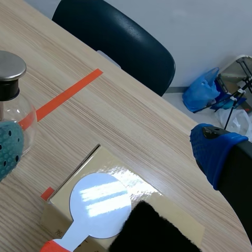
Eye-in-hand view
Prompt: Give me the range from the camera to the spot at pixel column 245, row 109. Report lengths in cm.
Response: 216.2 cm.

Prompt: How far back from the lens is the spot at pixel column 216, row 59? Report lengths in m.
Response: 1.758 m.

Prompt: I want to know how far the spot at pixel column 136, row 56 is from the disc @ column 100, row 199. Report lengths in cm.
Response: 47.5 cm.

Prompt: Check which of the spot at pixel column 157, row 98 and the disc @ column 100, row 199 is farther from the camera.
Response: The spot at pixel column 157, row 98.

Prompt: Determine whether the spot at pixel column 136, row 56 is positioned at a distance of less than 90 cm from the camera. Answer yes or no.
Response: Yes.

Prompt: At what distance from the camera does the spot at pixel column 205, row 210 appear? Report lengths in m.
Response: 0.423 m.

